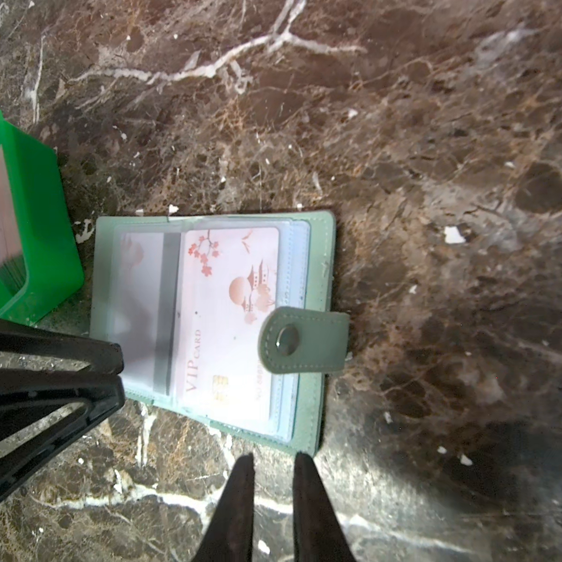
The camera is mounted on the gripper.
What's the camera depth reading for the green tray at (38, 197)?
Approx. 21 centimeters.
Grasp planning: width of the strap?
Approx. 2 centimeters.
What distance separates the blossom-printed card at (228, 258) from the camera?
Approx. 16 centimeters.
